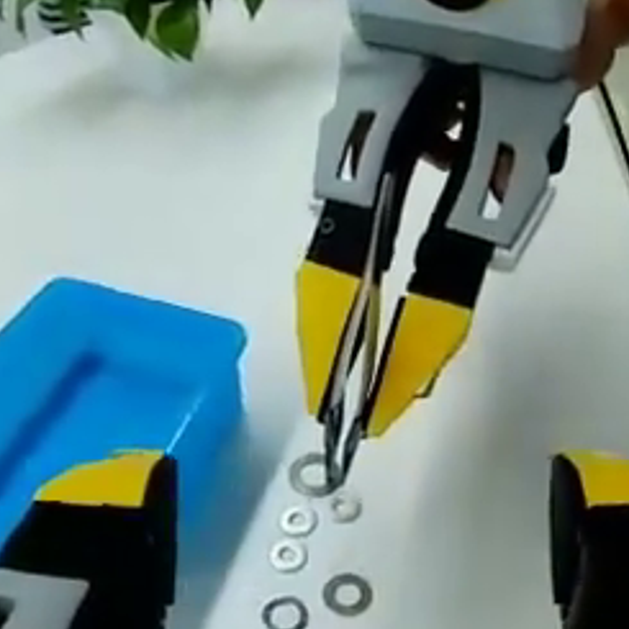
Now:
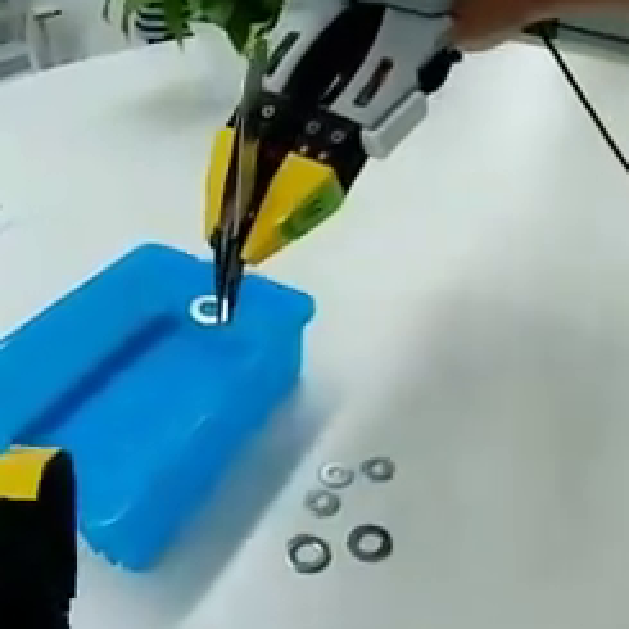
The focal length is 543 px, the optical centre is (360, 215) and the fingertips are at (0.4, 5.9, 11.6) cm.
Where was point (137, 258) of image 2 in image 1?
[50, 295]
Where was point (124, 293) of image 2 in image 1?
[42, 339]
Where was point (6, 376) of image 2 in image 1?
out of view
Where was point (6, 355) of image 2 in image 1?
out of view
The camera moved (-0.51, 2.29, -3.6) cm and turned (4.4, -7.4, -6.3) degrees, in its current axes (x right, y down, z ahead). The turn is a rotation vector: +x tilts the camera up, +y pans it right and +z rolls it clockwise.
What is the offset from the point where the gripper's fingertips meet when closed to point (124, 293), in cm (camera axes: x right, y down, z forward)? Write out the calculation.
Match in image 1: (42, 339)
Lens distortion: too large to triangulate
Estimated depth ≈ 30.2 cm
Right of the camera ≈ -14.2 cm
Down from the camera ≈ 4.7 cm
Offset = (right, down, depth) − fingertips = (-14.2, 4.7, 30.2) − (0.4, 5.9, 11.6) = (-14.6, -1.2, 18.6) cm
If I closed now, would that point be between the fingertips? no
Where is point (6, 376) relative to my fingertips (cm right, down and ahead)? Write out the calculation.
Match in image 1: out of view, so can't triangulate
Estimated depth ≈ 22.3 cm
Right of the camera ≈ -17.9 cm
Down from the camera ≈ 8.1 cm
Offset = (right, down, depth) − fingertips = (-17.9, 8.1, 22.3) − (0.4, 5.9, 11.6) = (-18.3, 2.2, 10.7) cm
If I closed now, would that point be between the fingertips? no
